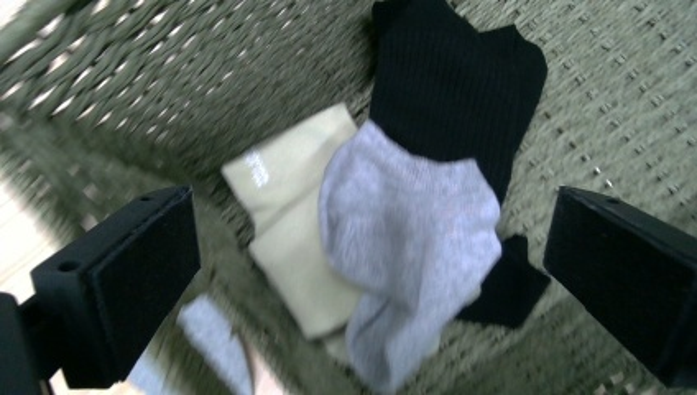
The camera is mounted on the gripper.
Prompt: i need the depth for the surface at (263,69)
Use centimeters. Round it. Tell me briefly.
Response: 20 cm, roughly.

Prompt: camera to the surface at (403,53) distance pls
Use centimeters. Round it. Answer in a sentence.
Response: It's roughly 18 cm from the lens.

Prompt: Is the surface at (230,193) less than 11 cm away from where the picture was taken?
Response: no

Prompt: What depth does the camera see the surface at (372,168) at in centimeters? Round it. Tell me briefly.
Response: 17 cm, roughly.

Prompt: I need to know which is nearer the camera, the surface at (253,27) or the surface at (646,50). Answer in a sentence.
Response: Pretty sure it's the surface at (253,27).

